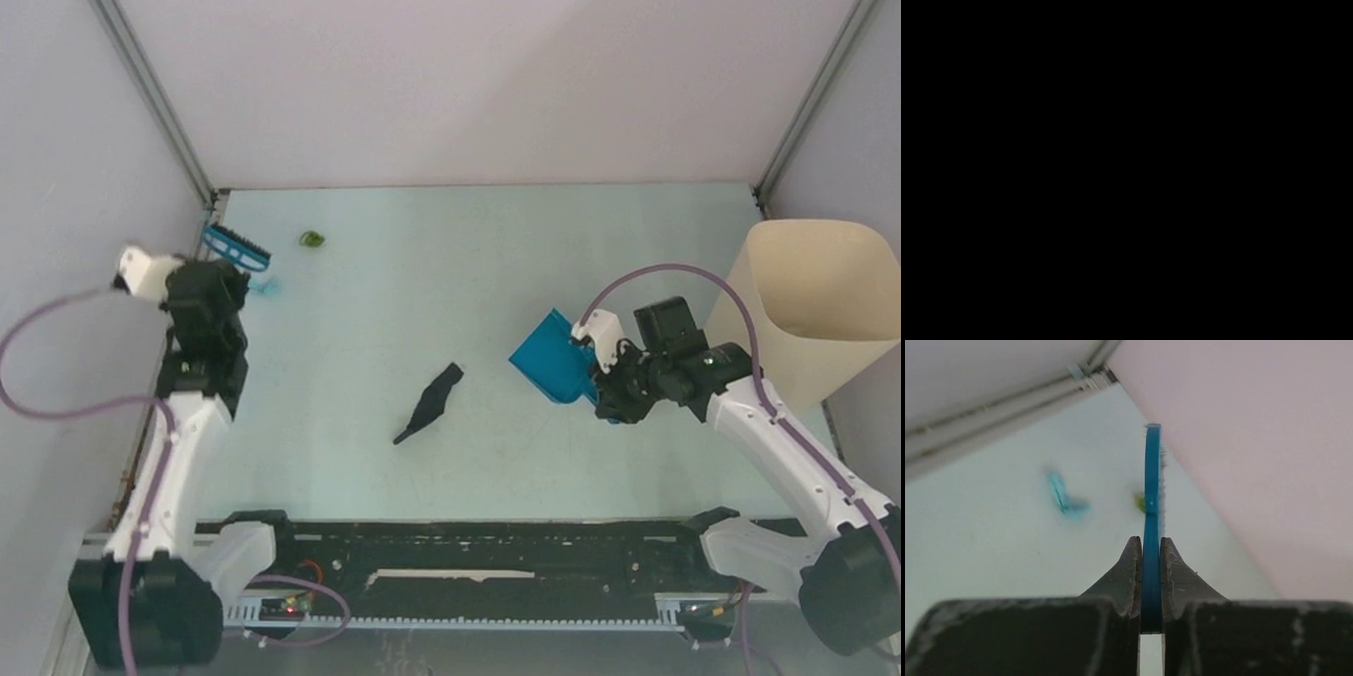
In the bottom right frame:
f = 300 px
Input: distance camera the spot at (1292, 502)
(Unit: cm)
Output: Looks like 51.4 centimeters.
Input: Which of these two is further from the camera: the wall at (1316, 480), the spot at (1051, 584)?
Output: The wall at (1316, 480) is the farther one.
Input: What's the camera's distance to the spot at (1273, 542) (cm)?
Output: The spot at (1273, 542) sits about 58.7 centimeters away.
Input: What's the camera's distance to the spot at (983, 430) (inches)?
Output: 16.4 inches or so.
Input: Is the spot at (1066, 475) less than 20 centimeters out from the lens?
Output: no
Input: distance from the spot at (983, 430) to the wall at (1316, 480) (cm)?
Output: Around 50.9 centimeters, point to point.
